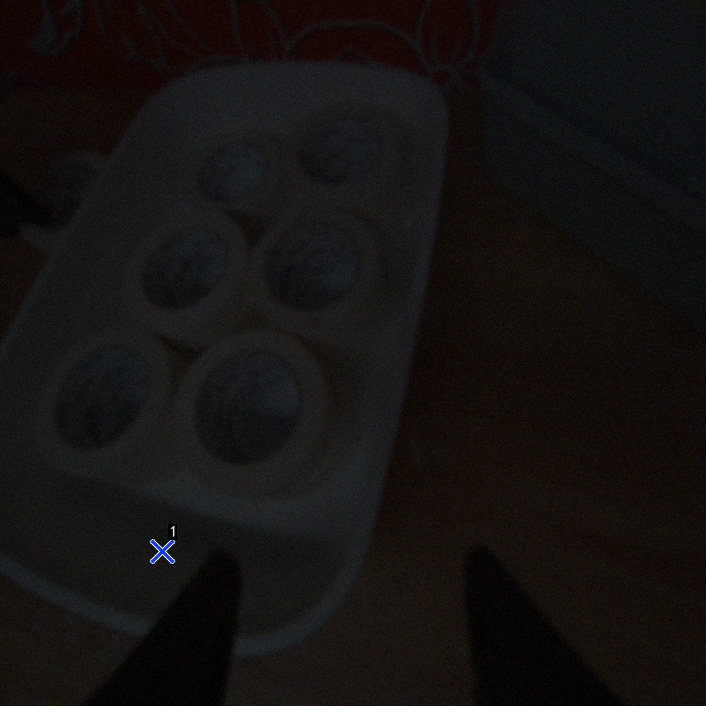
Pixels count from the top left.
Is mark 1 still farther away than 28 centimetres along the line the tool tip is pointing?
No
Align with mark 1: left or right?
left
